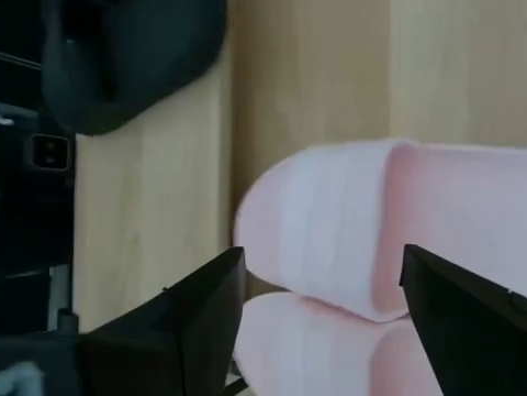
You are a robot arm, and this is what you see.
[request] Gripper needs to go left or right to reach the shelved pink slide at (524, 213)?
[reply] right
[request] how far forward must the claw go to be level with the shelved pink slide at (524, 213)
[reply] 0.063 metres
